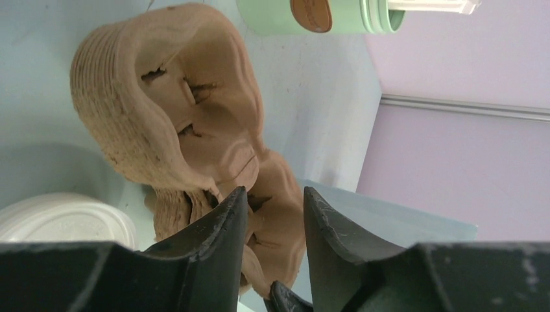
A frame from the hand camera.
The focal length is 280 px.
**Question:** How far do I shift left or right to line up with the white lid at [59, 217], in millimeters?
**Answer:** Just about 134 mm left.

